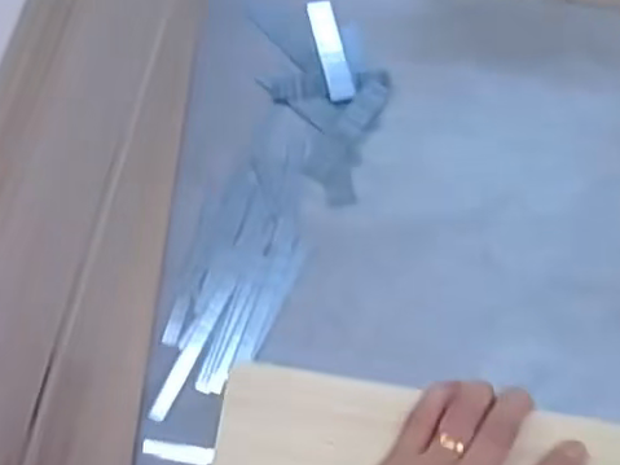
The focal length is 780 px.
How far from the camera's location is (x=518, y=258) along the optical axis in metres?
0.655

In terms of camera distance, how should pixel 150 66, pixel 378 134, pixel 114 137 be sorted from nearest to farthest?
1. pixel 114 137
2. pixel 150 66
3. pixel 378 134

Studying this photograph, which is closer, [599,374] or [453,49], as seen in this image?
[599,374]

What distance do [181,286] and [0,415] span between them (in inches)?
8.97

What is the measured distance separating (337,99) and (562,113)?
19.9cm

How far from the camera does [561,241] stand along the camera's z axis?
0.658m

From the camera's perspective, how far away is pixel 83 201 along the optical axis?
0.500 m

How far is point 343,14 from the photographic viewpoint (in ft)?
2.439

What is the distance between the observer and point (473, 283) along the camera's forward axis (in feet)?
2.136

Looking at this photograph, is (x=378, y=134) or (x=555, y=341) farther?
(x=378, y=134)

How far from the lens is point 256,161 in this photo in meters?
0.680

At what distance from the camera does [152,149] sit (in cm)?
64.1

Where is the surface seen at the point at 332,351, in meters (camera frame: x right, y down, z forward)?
(0.017, 0.096, 0.634)

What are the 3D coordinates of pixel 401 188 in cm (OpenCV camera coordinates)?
(8.0, -3.9, 68.5)

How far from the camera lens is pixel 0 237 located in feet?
1.252

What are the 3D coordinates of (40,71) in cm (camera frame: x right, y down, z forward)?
(-13.7, -8.2, 38.6)

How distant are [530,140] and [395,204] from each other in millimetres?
131

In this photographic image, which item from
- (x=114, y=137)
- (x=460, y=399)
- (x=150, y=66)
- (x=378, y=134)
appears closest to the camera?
(x=460, y=399)

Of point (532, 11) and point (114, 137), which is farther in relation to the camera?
point (532, 11)

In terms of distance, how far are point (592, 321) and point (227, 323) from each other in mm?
290

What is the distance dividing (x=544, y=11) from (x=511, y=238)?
24.3 cm

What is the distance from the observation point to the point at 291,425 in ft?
1.423

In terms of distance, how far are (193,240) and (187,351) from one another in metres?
0.094
